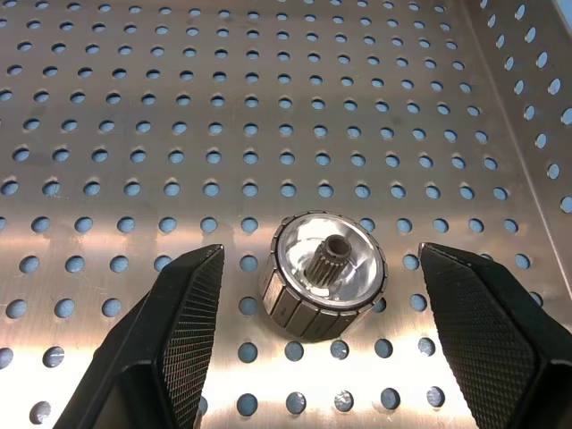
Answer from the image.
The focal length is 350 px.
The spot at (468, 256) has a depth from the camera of 8.6 cm.
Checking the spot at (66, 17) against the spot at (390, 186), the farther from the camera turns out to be the spot at (66, 17).
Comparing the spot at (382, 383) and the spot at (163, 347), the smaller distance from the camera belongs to the spot at (163, 347).
